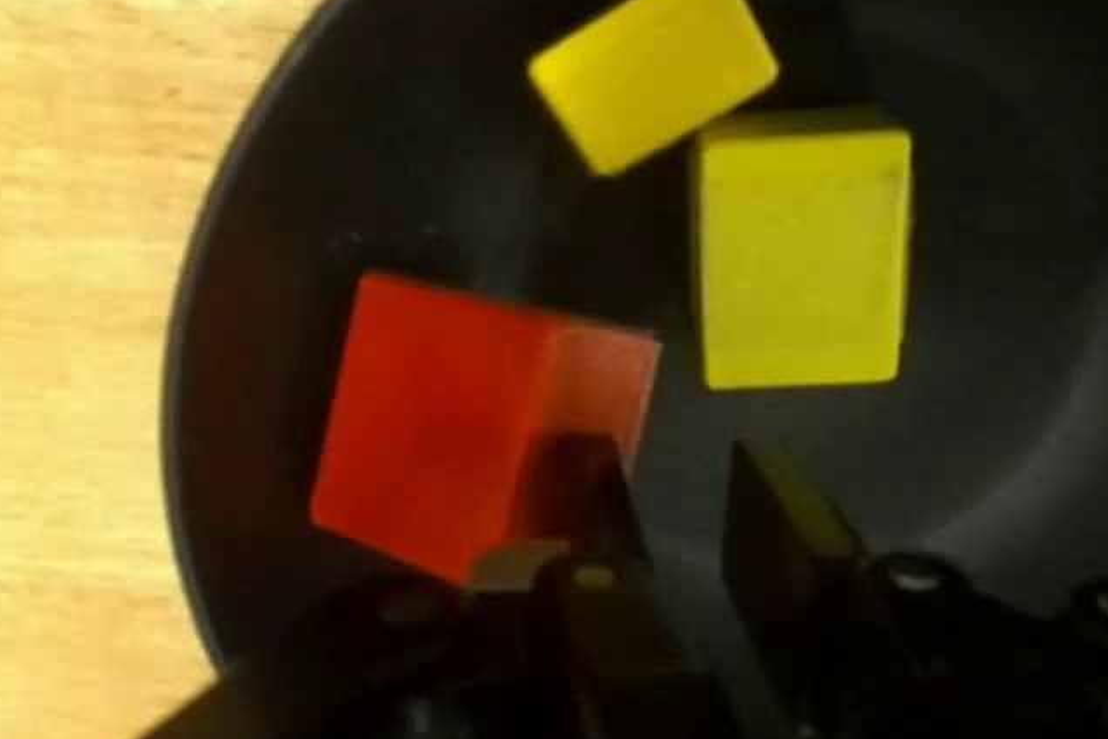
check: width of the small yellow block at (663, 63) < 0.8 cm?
no
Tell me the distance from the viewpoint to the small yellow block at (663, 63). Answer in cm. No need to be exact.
16
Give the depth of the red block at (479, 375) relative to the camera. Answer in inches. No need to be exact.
6
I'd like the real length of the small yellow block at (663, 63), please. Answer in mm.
27
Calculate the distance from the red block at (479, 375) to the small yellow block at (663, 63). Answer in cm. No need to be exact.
5
